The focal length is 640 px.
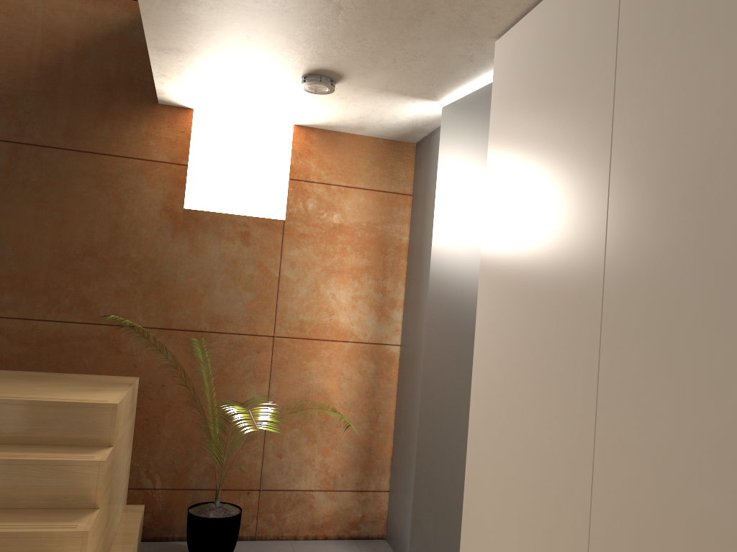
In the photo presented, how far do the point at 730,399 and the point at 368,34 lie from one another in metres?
1.96

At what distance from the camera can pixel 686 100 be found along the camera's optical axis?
148cm

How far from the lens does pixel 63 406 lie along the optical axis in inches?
104

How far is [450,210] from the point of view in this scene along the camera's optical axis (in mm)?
3155

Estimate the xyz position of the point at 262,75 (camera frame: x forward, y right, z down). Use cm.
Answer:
(317, -53, -100)

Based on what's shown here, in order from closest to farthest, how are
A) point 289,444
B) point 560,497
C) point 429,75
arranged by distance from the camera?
point 560,497 → point 429,75 → point 289,444

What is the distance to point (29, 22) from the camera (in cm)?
359

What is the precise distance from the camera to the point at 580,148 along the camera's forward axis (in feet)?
6.19

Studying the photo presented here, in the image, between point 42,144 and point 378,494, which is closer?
point 42,144

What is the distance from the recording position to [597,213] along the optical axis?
1775mm

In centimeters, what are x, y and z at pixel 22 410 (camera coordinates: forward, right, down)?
(260, -141, 55)

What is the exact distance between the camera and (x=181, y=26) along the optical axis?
8.80ft

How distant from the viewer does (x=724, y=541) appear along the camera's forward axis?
1.26m

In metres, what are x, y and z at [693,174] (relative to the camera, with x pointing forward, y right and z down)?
(1.43, 0.73, -0.23)

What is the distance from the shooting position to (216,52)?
9.58ft

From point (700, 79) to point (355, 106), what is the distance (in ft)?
7.52

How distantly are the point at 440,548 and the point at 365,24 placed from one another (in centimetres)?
231

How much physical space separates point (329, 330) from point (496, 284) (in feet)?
5.88

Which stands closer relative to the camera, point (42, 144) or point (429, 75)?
point (429, 75)

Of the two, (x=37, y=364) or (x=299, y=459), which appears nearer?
(x=37, y=364)

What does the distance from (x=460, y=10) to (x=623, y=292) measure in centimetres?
129

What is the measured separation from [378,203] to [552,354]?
231 cm

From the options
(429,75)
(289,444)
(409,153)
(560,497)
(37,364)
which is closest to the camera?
(560,497)
